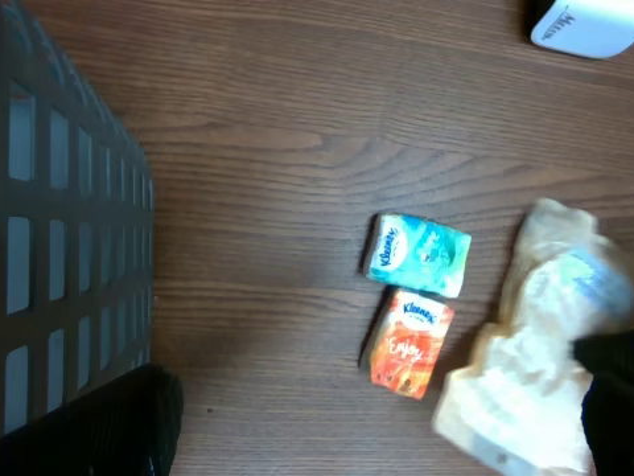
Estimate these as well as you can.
- Once the picture is rotated 180 degrees, which would have the smaller top-origin y pixel value, the orange pack at pixel (407,341) or the teal pack at pixel (416,258)?
- the orange pack
- If the items were listed from top to bottom as they appear in the image, would the teal pack at pixel (416,258) come before the orange pack at pixel (407,341)?
- yes
